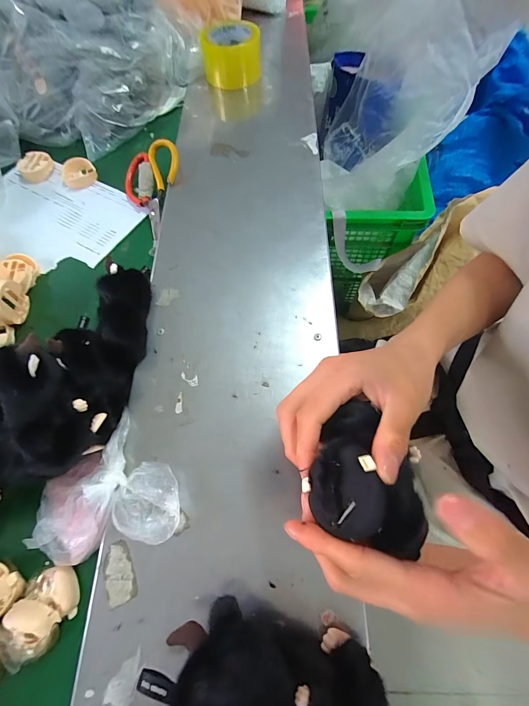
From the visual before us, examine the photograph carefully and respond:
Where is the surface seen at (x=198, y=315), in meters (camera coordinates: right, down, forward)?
(-0.082, -0.047, 0.389)

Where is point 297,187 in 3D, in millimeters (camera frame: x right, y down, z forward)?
(51, -254, 477)

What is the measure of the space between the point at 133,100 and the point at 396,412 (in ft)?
2.26

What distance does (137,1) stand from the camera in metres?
0.51

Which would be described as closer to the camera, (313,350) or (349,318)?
(313,350)

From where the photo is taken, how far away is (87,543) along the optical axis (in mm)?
287

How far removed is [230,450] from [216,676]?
16.1cm

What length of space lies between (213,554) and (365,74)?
1016mm

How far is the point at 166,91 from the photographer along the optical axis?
602 millimetres

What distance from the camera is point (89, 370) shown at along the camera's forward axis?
1.024 feet

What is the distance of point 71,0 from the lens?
1.605 feet

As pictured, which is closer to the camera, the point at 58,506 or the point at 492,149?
the point at 58,506

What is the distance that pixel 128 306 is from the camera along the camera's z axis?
371 mm

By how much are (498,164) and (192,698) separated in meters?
1.52

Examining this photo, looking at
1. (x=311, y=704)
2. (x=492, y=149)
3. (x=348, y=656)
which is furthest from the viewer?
(x=492, y=149)

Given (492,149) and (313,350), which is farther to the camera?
(492,149)

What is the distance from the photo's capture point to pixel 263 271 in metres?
0.41

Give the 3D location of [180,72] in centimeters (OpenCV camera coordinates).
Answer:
(-16.0, -53.3, 59.0)

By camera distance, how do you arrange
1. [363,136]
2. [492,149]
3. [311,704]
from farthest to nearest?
[492,149]
[363,136]
[311,704]

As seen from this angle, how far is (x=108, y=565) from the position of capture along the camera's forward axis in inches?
11.17

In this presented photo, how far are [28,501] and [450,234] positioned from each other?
0.91 m

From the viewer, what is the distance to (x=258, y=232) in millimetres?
439

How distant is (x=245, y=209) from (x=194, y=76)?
1.219 feet
